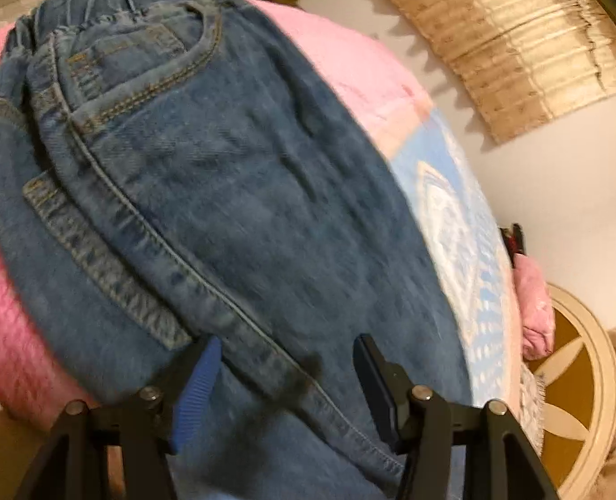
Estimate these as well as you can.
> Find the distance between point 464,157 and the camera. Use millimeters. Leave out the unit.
1112
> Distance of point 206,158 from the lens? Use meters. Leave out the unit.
0.123
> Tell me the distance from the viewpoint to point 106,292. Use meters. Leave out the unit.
0.092
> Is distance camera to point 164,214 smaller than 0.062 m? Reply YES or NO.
NO
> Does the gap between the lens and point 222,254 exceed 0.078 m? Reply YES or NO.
YES
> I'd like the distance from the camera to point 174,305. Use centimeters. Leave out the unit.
10.7
